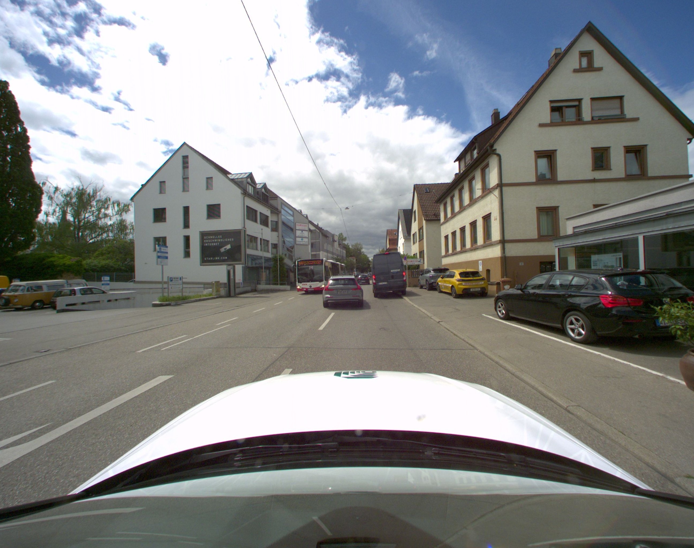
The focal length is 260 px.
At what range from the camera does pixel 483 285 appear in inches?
513

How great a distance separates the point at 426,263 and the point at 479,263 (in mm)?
13661

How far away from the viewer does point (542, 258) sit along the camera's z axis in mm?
13070

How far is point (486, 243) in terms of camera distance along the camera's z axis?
48.3ft

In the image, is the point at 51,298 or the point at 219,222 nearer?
the point at 51,298

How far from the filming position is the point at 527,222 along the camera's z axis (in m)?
13.2

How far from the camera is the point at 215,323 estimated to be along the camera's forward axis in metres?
9.00

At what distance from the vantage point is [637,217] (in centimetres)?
662

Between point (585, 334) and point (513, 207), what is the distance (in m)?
10.2

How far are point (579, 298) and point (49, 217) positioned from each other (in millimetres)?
71364

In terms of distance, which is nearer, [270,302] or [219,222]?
[270,302]

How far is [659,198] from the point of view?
239 inches

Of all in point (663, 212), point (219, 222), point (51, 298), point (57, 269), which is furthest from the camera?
point (57, 269)

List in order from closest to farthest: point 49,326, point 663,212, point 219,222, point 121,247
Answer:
point 663,212, point 49,326, point 219,222, point 121,247

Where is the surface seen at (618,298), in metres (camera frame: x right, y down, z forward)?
(4.64, 0.44, 4.51)

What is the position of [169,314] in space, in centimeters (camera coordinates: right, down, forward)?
(-827, 187, 1175)

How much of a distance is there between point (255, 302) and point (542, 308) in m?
14.6

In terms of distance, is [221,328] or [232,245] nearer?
[221,328]

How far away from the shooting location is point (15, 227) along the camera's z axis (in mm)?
30143

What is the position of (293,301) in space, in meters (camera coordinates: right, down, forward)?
(-3.55, 1.76, 15.74)

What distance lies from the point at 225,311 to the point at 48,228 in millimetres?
57692

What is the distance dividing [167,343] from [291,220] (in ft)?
110

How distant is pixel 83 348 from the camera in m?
6.22
